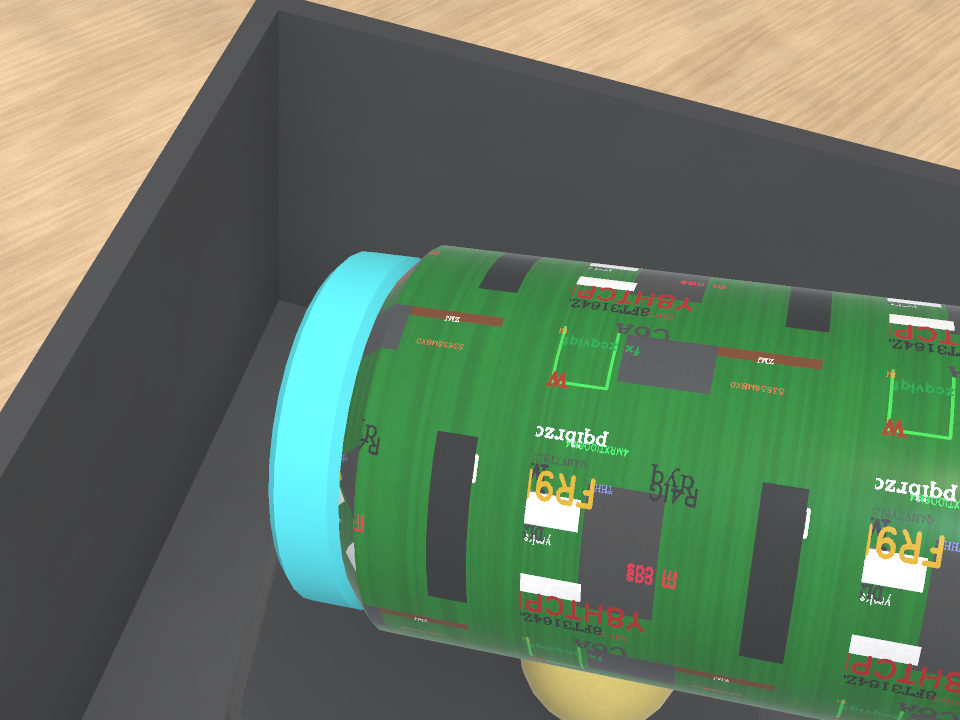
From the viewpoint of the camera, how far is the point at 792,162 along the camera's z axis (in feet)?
1.035

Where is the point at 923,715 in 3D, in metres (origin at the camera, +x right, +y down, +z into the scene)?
(0.078, 0.063, 0.214)

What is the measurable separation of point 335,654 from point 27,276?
0.192m

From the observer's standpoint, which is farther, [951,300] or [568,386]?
[951,300]

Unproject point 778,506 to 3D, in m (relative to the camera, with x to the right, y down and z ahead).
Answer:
(0.051, 0.025, 0.206)

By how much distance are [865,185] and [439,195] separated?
0.119m

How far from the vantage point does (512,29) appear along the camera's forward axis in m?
0.522

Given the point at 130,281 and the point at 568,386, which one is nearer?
the point at 568,386

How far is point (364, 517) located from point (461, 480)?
2.1 cm

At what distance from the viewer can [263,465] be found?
36.8 centimetres

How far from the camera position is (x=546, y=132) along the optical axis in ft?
1.074

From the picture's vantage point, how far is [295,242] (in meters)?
0.385

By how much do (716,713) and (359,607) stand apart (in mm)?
118

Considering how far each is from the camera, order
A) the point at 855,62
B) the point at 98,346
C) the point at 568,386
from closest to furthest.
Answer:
the point at 568,386 < the point at 98,346 < the point at 855,62

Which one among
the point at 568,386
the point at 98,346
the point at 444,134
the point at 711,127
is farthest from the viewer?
the point at 444,134

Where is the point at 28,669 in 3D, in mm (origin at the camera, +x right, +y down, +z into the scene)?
(-99, 68, 265)

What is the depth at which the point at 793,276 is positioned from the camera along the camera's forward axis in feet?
1.134

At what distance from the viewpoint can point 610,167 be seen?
33.1 cm

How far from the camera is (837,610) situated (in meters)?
0.206

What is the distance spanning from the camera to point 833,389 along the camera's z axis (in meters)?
0.211

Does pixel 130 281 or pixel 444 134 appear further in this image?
pixel 444 134

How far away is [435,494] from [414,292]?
41 millimetres

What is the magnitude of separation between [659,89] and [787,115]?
0.055 meters
